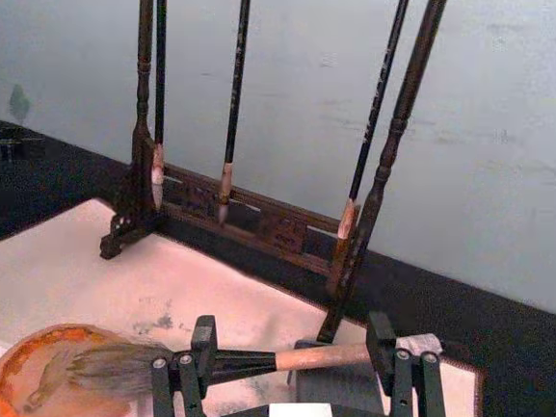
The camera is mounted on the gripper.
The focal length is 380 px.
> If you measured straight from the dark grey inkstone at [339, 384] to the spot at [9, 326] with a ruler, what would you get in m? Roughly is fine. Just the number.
0.28
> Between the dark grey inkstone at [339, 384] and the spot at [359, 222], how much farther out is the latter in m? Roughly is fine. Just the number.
0.07
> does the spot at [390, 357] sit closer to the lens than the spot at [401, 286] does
yes
